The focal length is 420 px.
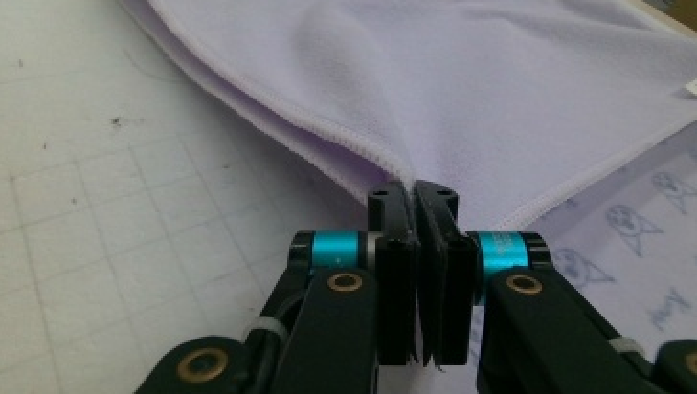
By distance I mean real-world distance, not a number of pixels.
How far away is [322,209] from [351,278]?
98 mm

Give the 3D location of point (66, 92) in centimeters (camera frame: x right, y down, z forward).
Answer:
(-12.3, -4.5, 18.4)

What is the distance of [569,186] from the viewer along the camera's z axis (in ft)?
0.605

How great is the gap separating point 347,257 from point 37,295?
10.3cm

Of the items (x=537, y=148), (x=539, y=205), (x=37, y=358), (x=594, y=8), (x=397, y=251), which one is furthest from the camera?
(x=594, y=8)

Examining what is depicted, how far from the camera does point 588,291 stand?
0.545 feet

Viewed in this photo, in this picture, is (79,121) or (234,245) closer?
(234,245)

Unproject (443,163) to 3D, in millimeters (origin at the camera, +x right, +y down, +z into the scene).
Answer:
(42, -15, 183)

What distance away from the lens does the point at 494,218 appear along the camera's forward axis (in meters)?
0.168

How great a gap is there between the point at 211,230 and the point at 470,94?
5.84 inches

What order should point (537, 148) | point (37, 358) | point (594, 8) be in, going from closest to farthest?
1. point (37, 358)
2. point (537, 148)
3. point (594, 8)

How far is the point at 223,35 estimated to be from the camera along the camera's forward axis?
19.8cm

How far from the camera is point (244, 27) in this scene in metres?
0.206

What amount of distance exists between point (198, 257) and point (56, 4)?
17.9 cm

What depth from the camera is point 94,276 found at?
5.27 inches

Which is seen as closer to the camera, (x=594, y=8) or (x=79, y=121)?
(x=79, y=121)

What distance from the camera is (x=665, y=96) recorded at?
0.251 m

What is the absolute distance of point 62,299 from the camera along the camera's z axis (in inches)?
5.00

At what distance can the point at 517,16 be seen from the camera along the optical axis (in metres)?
0.276

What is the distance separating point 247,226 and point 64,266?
58 mm

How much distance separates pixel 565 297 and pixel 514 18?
26.3 centimetres

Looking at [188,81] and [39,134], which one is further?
[188,81]

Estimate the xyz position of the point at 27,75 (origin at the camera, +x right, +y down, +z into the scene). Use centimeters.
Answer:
(-14.0, -5.3, 18.7)
